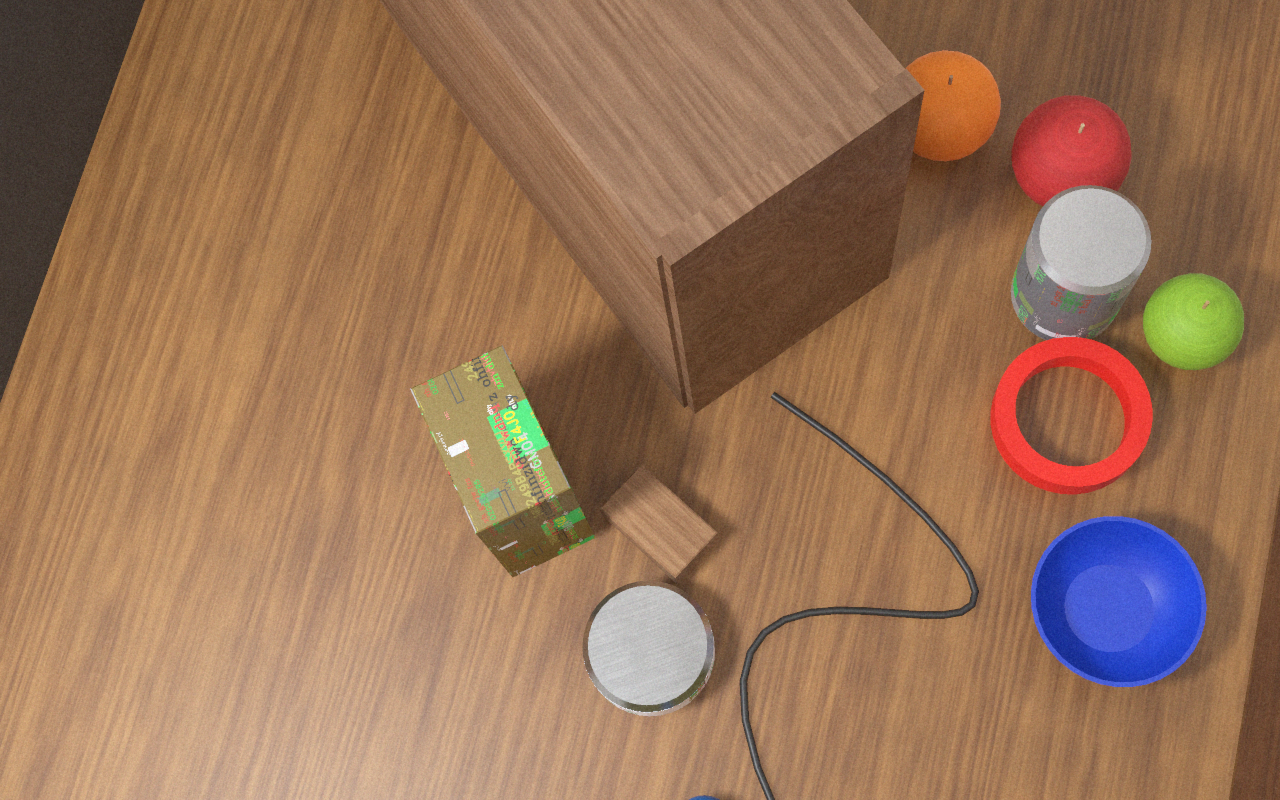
I'd like the distance from the camera to the can at column 648, row 648. Use m.
The can at column 648, row 648 lies at roughly 1.111 m from the camera.

Report the depth value at the point at column 200, row 775. Use m.
Looking through the camera, the point at column 200, row 775 is about 1.145 m away.

How far back from the lens is the bowl at column 1118, row 601 (m)?
The depth of the bowl at column 1118, row 601 is 1.128 m.

Estimate the distance between the camera and the point at column 737, row 548. Use m.
Relative to the camera, the point at column 737, row 548 sits at a depth of 1.160 m.

Find the depth of the point at column 601, row 651. Use m.
The point at column 601, row 651 is at a depth of 1.113 m.

please estimate depth for the point at column 1247, row 736
Use m.
The point at column 1247, row 736 lies at roughly 1.992 m from the camera.

What's the camera's distance to the point at column 459, row 10 (m)?
The camera depth at the point at column 459, row 10 is 0.978 m.

